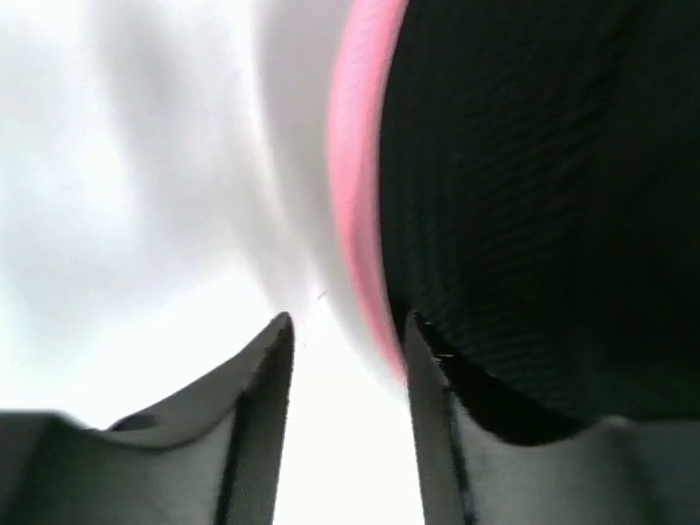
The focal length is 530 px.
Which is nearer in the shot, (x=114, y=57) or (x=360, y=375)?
(x=114, y=57)

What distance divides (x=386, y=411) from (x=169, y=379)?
0.096 m

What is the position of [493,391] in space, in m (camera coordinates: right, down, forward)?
(0.025, 0.022, 0.090)

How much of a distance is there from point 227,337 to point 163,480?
156mm

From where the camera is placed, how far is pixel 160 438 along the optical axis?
0.212ft

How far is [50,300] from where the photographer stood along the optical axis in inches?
7.18

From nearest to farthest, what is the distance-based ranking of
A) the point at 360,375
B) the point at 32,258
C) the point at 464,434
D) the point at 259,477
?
1. the point at 464,434
2. the point at 259,477
3. the point at 32,258
4. the point at 360,375

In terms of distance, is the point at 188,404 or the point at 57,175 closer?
the point at 188,404

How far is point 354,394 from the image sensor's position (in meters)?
0.231

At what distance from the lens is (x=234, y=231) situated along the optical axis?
0.669ft

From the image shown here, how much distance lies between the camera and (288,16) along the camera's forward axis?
203 millimetres

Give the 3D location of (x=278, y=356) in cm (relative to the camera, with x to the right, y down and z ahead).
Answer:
(-1.8, 2.4, 13.2)

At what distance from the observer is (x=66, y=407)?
0.615ft

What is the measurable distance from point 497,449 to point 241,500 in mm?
49

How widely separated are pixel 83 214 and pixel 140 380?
6.4 centimetres

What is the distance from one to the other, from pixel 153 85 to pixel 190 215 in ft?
0.158

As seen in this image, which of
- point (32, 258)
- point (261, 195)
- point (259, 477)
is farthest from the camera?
point (261, 195)

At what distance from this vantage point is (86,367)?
7.44 inches

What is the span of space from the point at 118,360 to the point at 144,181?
6.6 centimetres

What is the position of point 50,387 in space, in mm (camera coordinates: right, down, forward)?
(-106, 44, 185)

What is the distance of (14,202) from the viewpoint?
0.175m

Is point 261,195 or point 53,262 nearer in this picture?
point 53,262

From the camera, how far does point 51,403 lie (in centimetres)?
18.6
